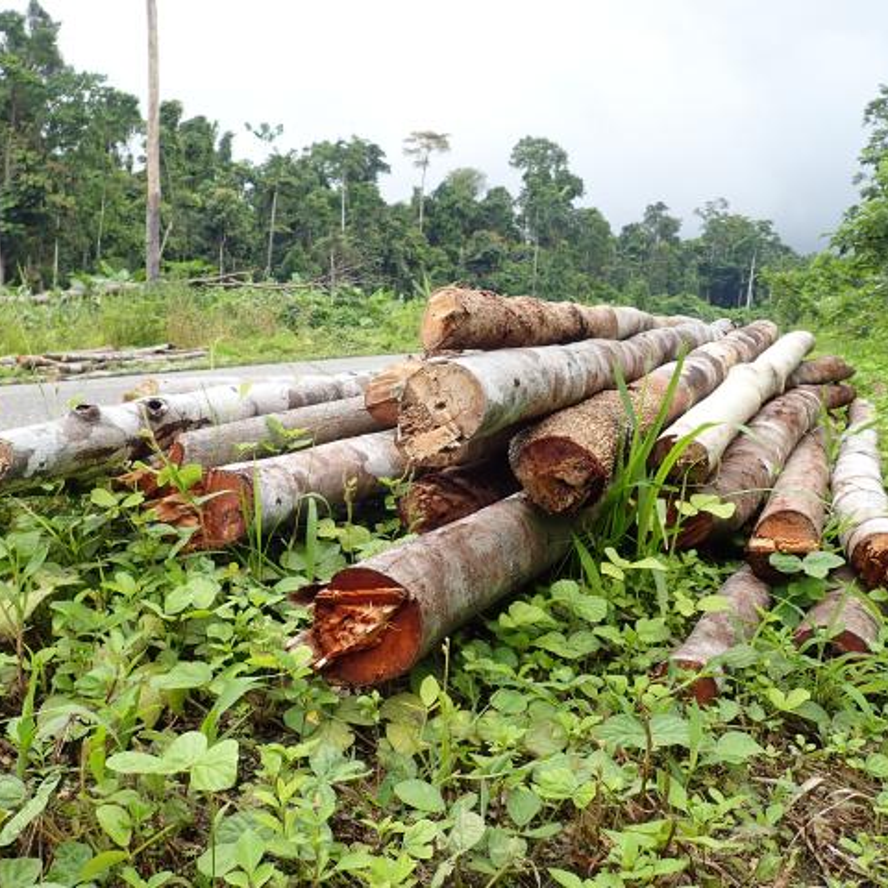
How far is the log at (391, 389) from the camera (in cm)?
360.4
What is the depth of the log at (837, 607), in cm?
250.6
